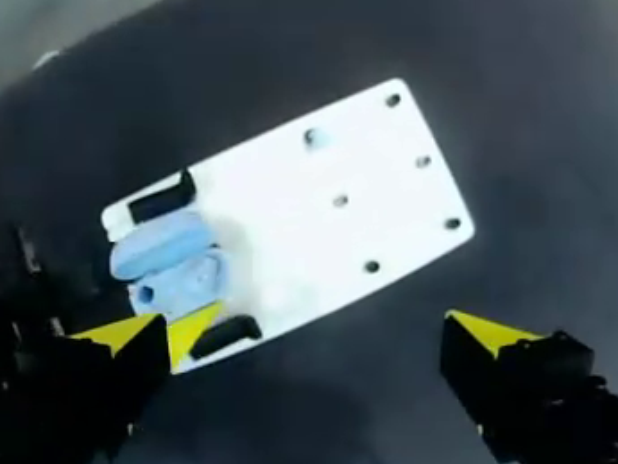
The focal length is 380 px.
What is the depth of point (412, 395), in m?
0.298
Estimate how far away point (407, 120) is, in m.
0.325
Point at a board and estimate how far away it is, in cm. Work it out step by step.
Location: (310, 201)
Opposite edges: (255, 138), (332, 310)
Apparent size = sqrt((332 - 255)^2 + (310 - 138)^2) = 188 px
Physical size: about 15.7 cm
Depth = focal length * physical size / apparent size = 380 * 15.7 / 188 = 31.7 cm
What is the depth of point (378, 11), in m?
0.346
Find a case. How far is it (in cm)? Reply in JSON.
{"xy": [169, 262], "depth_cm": 15.0}
